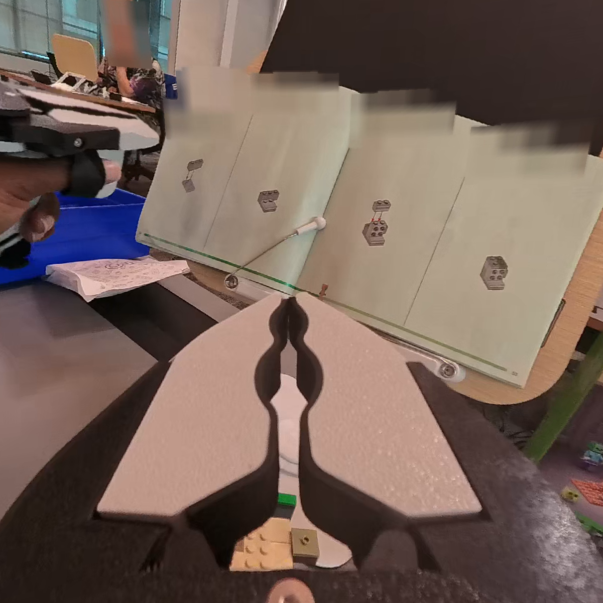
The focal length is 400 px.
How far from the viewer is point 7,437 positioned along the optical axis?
1.136 ft

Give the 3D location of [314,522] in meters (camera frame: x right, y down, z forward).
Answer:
(0.002, 0.042, 0.075)

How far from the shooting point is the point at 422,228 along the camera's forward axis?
0.32 metres

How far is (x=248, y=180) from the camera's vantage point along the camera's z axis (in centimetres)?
36.0

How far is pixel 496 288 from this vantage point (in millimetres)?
304

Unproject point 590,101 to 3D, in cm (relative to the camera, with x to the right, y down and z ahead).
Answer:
(21.0, -14.5, 31.0)

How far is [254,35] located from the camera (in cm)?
500.8

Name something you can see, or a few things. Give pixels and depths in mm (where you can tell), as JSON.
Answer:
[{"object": "tan brick assembly", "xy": [267, 546], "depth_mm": 217}, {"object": "folded paper sheet", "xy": [117, 275]}]

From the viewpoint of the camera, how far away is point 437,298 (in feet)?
1.01

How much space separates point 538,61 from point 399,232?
0.16 metres

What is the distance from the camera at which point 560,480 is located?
0.36 meters

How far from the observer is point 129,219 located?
682 millimetres

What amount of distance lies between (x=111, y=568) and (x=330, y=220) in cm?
31.0
